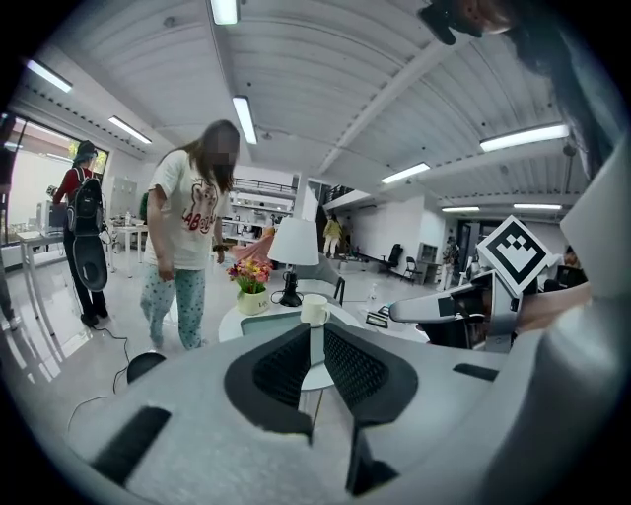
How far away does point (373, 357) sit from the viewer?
61 millimetres

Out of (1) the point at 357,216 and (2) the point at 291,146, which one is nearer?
(2) the point at 291,146

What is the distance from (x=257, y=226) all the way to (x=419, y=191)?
480.2 cm

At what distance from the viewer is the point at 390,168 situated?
3.10 meters

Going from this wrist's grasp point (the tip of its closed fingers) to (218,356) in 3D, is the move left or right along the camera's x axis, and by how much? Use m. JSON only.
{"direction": "left", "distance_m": 0.058}

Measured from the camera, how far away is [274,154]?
3317 mm

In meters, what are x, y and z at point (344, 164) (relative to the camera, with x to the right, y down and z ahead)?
(0.711, -2.180, 3.369)

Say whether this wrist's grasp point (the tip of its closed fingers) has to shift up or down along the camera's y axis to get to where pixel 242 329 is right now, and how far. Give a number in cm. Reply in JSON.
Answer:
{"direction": "down", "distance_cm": 17.6}

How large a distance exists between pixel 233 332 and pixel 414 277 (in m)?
5.07

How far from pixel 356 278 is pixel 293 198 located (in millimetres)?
2746

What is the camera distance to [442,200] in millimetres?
3940

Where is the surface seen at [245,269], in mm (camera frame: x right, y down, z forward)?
(-240, 61, 476)

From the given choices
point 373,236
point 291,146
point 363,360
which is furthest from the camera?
point 373,236

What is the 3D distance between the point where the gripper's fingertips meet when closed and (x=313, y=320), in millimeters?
388

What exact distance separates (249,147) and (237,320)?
3.78 metres

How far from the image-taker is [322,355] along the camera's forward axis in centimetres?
33.8

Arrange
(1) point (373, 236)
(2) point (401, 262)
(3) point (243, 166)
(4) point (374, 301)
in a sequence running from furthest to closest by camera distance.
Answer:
(1) point (373, 236) > (2) point (401, 262) > (3) point (243, 166) > (4) point (374, 301)

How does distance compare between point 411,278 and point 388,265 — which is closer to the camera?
point 411,278

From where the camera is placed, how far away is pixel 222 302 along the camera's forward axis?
1.67 m

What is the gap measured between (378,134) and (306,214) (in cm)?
420.3

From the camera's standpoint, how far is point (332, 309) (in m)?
0.63

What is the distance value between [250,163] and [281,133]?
1.75 metres

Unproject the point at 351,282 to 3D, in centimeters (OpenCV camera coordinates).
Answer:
(86.6, 75.5, 354.2)

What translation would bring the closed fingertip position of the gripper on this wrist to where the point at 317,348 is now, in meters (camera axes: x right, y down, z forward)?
(-0.003, 0.211, 0.255)

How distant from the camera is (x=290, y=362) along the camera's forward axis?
0.08 metres

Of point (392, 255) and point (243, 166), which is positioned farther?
point (392, 255)

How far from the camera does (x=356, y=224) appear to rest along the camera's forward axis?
6088mm
